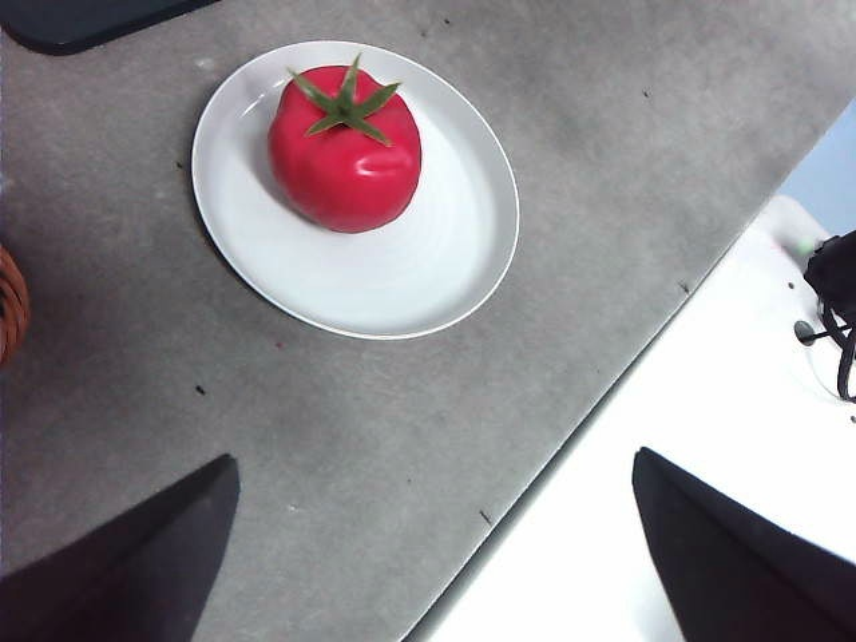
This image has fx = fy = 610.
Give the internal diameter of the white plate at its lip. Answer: around 17.5 cm
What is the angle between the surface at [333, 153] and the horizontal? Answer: around 29°
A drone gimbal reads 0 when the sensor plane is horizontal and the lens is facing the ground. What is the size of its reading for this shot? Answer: around 27°
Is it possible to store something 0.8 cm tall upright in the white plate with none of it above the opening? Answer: yes
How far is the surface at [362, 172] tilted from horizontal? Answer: around 36°
